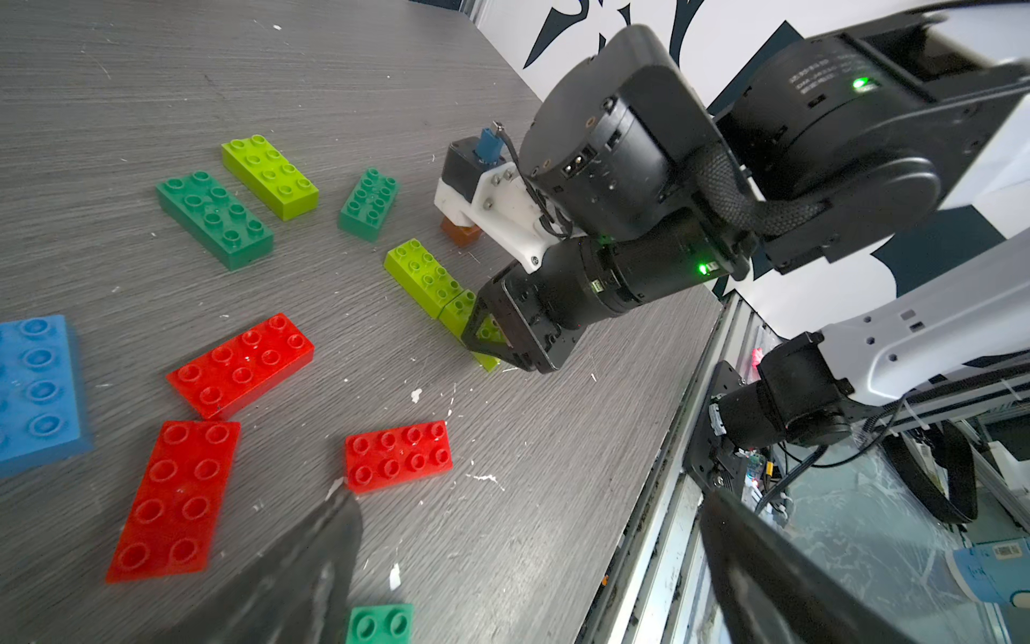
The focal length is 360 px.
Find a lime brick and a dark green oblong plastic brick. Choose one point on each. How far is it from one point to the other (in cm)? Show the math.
Lime brick: pixel (252, 159), depth ~ 28.1 cm
Dark green oblong plastic brick: pixel (370, 202), depth ~ 32.3 cm
Offset in the image plane ~ 7.7 cm
Depth offset = 32.3 - 28.1 = 4.2 cm
Total distance = sqrt(offset in the image plane**2 + depth offset**2) = sqrt(7.7**2 + 4.2**2) = 8.8 cm
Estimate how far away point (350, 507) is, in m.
0.093
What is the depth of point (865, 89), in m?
0.130
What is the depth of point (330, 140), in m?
0.360
